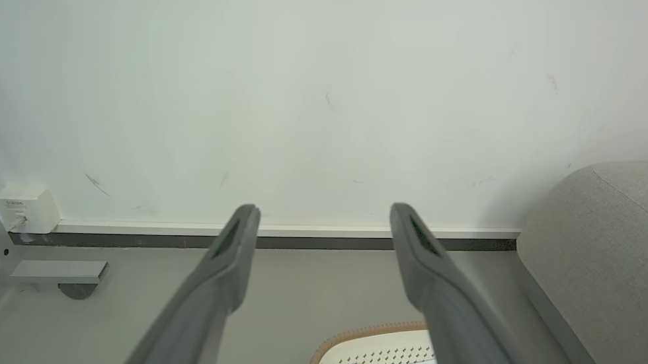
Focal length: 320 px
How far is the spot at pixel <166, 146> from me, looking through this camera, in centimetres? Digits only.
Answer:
62.5
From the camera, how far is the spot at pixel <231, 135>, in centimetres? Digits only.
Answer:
62.4
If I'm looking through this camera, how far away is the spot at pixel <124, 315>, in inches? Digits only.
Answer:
23.5
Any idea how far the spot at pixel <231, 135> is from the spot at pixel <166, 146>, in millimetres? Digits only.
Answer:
132
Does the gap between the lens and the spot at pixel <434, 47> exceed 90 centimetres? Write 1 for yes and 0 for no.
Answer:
0
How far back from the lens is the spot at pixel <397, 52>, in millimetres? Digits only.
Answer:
569
